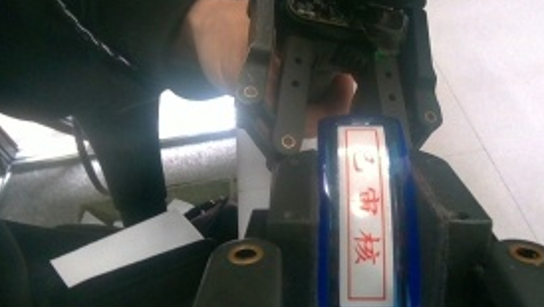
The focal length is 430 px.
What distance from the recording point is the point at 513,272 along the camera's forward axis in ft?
0.20

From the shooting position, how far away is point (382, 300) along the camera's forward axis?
82mm

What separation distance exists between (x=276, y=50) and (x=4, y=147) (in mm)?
1587

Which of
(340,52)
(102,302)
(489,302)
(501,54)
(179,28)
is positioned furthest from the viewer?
(501,54)

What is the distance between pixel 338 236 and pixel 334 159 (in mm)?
17

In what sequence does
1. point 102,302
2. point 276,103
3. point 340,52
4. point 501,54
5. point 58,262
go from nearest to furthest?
point 276,103 → point 340,52 → point 102,302 → point 58,262 → point 501,54

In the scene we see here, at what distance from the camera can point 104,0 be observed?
0.27m

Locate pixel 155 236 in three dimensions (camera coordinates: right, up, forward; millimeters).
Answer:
(-92, -68, 360)

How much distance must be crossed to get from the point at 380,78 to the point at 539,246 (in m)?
0.11

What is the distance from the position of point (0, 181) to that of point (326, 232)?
1.67 m

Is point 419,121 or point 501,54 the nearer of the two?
point 419,121

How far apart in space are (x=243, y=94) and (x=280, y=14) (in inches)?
1.51

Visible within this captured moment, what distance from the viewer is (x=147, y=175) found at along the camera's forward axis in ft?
1.71

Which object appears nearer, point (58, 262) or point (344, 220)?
point (344, 220)

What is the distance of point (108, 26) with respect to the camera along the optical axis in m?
0.28

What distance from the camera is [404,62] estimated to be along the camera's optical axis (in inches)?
6.84

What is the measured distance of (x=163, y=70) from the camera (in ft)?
0.88

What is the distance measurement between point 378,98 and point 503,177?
200mm

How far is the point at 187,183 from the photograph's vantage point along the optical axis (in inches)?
53.38

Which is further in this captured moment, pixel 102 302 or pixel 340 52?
pixel 102 302

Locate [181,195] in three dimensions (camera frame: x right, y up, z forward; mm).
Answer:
(-264, -125, 1326)

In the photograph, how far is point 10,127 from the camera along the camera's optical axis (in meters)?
1.55

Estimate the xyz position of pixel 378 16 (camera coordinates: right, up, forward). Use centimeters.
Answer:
(4.3, 5.5, 17.1)
